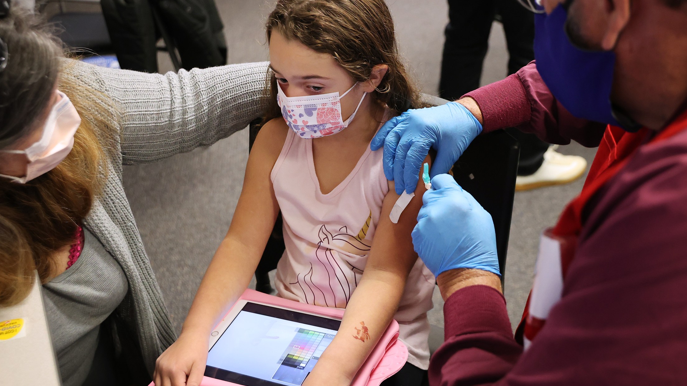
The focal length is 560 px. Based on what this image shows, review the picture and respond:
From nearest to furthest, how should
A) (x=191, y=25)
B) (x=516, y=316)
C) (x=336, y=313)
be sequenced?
(x=336, y=313) → (x=516, y=316) → (x=191, y=25)

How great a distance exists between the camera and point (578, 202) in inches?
24.1

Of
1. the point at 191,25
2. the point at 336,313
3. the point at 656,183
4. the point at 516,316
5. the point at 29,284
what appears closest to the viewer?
the point at 656,183

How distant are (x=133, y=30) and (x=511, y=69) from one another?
1.59 metres

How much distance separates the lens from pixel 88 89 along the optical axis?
1186 millimetres

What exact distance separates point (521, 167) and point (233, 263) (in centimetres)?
170

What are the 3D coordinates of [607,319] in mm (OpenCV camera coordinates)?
(243, 117, 515)

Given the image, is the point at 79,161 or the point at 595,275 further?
the point at 79,161

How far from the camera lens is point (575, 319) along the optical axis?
0.54 metres

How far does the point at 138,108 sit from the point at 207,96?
0.16 meters

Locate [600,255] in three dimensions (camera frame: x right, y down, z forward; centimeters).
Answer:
(24, 6, 52)

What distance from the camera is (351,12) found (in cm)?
111

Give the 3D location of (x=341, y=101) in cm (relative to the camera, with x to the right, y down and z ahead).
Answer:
(0, -19, 114)

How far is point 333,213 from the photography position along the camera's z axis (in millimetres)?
1225

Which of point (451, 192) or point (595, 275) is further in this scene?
point (451, 192)

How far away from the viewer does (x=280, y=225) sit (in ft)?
4.55

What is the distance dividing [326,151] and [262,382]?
51 centimetres

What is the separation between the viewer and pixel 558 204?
2.49m

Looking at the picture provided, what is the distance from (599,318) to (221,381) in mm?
732

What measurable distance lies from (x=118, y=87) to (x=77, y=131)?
205mm

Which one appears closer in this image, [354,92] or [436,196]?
[436,196]

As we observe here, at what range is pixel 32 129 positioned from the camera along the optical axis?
0.91m

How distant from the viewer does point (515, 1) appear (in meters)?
2.12
